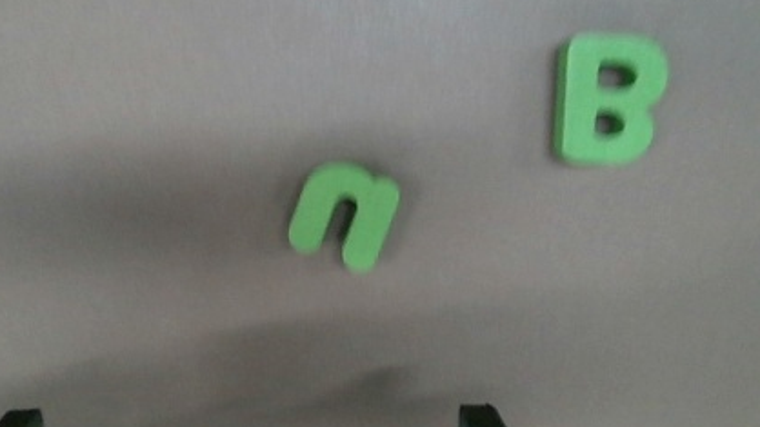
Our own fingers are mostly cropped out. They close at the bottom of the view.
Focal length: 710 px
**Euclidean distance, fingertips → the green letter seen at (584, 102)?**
The green letter seen at (584, 102) is 4.3 inches away.

